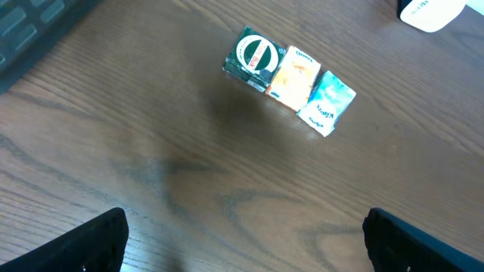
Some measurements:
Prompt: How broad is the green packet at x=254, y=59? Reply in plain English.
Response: The true width of the green packet at x=254, y=59 is 0.060 meters.

